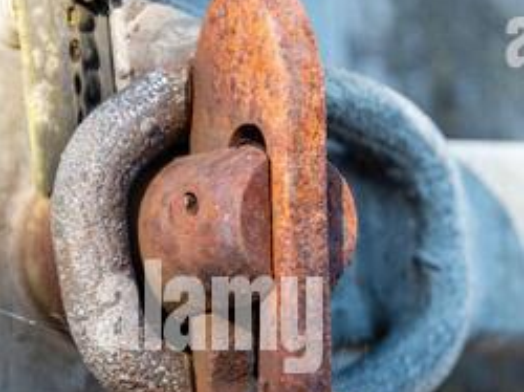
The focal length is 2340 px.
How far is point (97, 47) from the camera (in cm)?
41.0
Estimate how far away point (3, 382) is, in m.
0.416
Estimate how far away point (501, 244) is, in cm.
49.4
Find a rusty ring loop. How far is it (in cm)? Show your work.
Position in the image: (116, 279)
Edges: (53, 225), (464, 275)
Span in pixels = √((464 − 53)² + (275 − 225)²) = 414 px
Real span ≈ 7.0 cm
Distance = focal length × real span ÷ span in pixels = 2340 × 7.0 ÷ 414 = 39.6 cm
